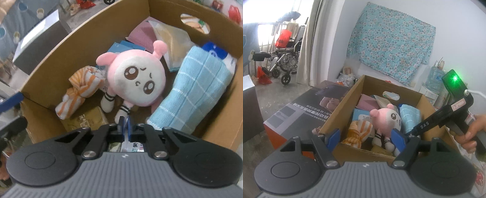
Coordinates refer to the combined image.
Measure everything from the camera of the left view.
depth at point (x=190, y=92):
157 mm.
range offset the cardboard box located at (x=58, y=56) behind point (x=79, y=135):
137 mm.
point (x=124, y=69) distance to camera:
180 mm.
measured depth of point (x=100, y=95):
264 mm.
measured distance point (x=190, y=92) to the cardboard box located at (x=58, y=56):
251 mm.
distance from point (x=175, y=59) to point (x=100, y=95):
175 mm.
